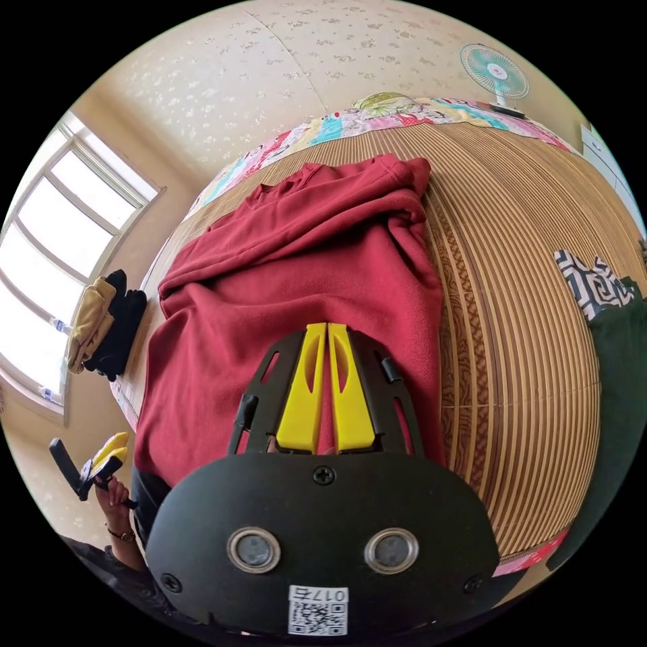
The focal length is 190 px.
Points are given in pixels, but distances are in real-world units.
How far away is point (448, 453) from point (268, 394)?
12.7cm

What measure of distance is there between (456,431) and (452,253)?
0.532 ft

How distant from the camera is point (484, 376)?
0.357ft

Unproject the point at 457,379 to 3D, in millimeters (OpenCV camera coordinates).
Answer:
(98, 36, 117)

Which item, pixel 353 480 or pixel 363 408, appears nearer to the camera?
pixel 353 480

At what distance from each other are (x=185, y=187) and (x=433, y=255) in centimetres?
214.5

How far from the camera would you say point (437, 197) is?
0.623ft

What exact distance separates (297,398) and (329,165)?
1.592 feet

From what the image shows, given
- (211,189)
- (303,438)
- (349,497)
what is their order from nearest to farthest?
(349,497) < (303,438) < (211,189)

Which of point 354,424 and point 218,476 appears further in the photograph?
point 354,424

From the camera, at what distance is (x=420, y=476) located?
0.042 m

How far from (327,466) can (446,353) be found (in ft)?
0.410

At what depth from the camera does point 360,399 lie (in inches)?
2.95

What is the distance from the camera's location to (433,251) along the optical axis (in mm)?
166

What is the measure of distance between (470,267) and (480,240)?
0.147 feet

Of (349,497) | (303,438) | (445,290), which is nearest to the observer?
(349,497)

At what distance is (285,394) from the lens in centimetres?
7.6

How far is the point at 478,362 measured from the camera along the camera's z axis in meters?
0.115

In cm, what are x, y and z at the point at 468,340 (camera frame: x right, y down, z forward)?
(11.4, 0.7, 12.4)

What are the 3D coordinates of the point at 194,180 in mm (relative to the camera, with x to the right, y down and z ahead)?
(-1210, -1402, 1181)

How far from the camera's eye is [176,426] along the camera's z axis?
0.194 meters

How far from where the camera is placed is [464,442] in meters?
0.098
